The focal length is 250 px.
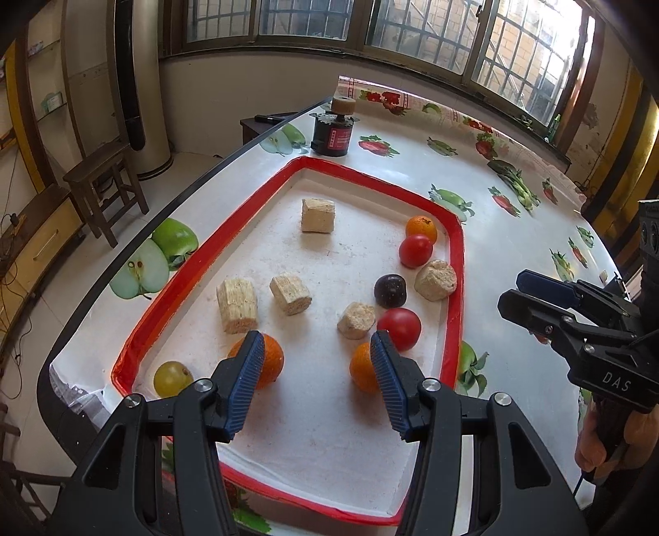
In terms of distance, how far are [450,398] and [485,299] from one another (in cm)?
21.0

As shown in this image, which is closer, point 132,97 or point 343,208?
point 343,208

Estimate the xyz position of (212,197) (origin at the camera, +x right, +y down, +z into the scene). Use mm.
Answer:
(-107, -76, 240)

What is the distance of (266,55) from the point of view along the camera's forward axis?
1048 mm

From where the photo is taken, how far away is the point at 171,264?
0.641ft

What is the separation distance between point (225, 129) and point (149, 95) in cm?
63.7

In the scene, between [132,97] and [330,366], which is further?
[132,97]

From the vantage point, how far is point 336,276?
0.217m

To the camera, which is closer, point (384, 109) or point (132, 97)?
point (384, 109)

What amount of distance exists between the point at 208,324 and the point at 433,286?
18.3 centimetres

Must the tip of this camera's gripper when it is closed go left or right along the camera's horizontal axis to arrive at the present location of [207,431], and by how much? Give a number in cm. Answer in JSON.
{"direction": "left", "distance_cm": 3.1}

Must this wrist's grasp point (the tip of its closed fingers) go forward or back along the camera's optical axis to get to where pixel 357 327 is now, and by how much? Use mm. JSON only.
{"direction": "forward", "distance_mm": 40}

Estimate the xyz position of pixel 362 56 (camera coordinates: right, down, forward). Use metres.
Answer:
(0.236, -1.106, 0.949)

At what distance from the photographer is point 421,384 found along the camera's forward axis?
7.4 cm

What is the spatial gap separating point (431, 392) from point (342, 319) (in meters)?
0.111

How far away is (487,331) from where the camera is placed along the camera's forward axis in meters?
0.202

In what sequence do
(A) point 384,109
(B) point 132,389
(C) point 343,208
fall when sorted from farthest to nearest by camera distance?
(A) point 384,109 > (C) point 343,208 > (B) point 132,389

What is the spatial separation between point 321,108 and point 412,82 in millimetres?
932

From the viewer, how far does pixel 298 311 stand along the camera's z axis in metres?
0.189

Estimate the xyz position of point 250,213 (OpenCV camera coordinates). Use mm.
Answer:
(-62, -53, 228)

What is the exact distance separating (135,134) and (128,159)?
1.475ft

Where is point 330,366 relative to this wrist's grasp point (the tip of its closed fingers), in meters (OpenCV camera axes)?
(0.010, 0.032, 0.037)

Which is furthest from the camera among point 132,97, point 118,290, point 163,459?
point 132,97

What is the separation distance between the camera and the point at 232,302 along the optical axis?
161 millimetres

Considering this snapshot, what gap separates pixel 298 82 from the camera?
115.1 cm

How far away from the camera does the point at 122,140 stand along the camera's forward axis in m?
1.218

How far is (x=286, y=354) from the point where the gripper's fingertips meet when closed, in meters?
0.050
